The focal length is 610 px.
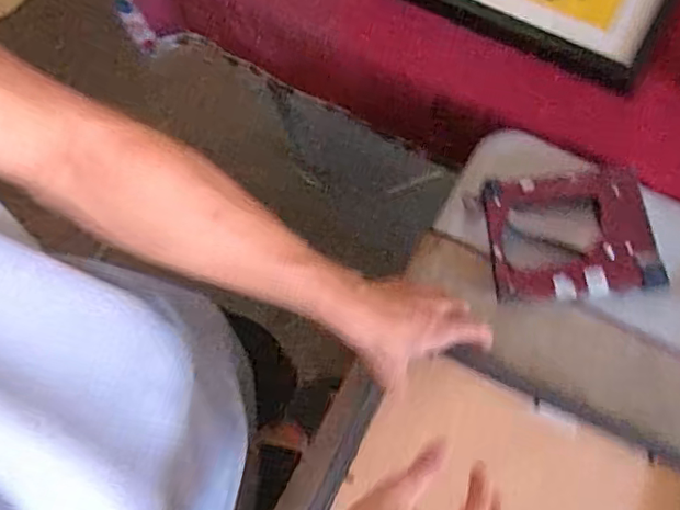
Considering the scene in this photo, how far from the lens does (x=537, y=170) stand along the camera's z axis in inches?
23.47

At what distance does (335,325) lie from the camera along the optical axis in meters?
0.478

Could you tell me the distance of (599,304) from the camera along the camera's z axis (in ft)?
1.877

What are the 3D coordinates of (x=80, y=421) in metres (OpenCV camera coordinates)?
(-0.124, 0.080, 0.333)

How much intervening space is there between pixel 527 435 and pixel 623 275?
7.00 inches

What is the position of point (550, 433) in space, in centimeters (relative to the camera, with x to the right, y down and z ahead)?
(19.4, 16.2, 55.6)

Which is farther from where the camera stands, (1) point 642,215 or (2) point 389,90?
(2) point 389,90

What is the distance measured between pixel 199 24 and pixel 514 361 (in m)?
0.596

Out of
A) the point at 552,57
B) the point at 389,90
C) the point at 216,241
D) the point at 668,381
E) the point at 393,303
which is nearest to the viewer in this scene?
the point at 216,241

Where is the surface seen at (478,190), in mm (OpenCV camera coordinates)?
(141, -65, 601)

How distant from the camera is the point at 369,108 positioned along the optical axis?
0.810 metres

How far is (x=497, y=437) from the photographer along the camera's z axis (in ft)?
1.882

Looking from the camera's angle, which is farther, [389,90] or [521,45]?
[389,90]

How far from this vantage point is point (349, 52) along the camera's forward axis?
765mm

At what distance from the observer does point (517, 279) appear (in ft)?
1.909

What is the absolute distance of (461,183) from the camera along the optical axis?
2.013 feet

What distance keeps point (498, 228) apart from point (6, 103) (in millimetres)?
417

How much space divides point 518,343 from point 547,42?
32.7cm

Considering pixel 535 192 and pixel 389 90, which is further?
pixel 389 90

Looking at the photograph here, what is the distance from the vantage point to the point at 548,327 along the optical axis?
0.573 m

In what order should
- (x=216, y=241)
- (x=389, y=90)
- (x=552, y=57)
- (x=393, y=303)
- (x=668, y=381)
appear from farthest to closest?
(x=389, y=90) → (x=552, y=57) → (x=668, y=381) → (x=393, y=303) → (x=216, y=241)

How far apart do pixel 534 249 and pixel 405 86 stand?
0.290 meters

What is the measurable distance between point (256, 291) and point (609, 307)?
33.9 centimetres
